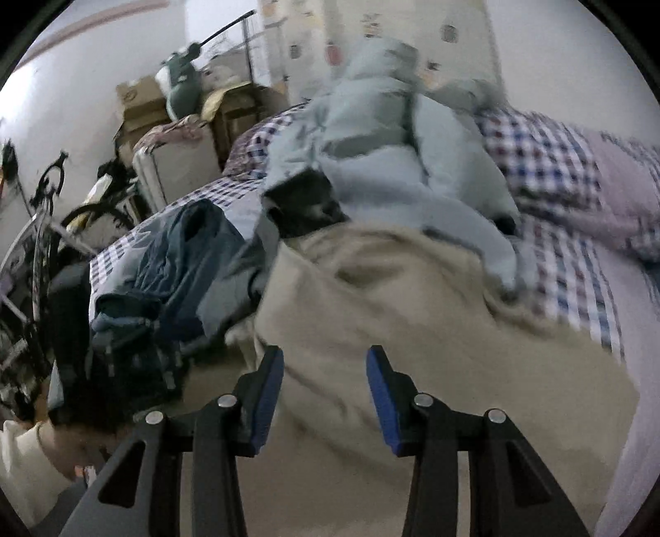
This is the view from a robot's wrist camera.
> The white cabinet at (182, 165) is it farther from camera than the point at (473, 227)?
yes
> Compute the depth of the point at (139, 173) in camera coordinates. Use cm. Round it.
Around 100 centimeters.
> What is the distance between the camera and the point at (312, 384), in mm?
Looks like 201 millimeters.
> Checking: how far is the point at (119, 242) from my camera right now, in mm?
About 593 millimeters.
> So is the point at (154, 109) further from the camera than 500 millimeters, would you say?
yes
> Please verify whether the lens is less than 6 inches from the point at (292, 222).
no
